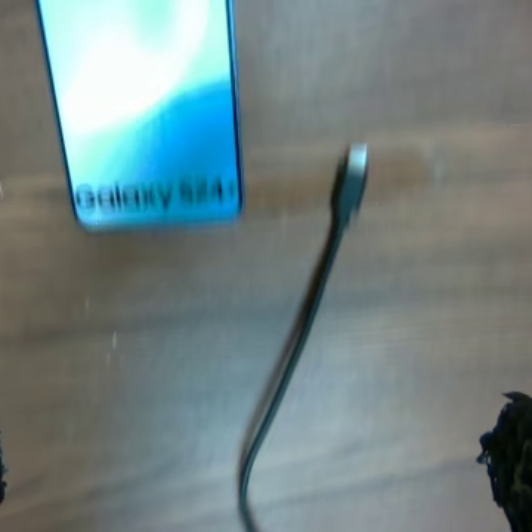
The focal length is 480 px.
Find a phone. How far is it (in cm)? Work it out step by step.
Pixel: (139, 52)
Edges: (57, 115), (237, 105)
Apparent span = sqrt((237 - 57)^2 + (115 - 105)^2) = 180 px
Real span: about 7.4 cm
Depth = focal length * real span / apparent span = 480 * 7.4 / 180 = 19.7 cm
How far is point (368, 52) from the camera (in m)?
0.194
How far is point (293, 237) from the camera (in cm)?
22.0
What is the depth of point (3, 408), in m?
0.253
